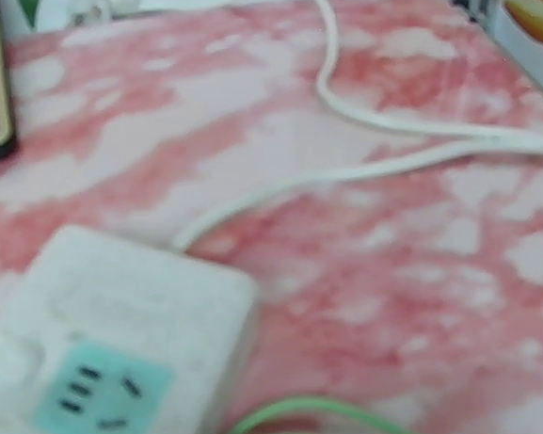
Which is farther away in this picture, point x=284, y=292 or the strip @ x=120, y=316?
point x=284, y=292
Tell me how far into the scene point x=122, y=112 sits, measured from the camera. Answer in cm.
32.2 centimetres
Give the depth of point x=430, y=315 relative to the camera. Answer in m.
0.232 metres
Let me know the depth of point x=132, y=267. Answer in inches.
8.1 inches
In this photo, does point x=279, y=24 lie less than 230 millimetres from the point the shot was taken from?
nope
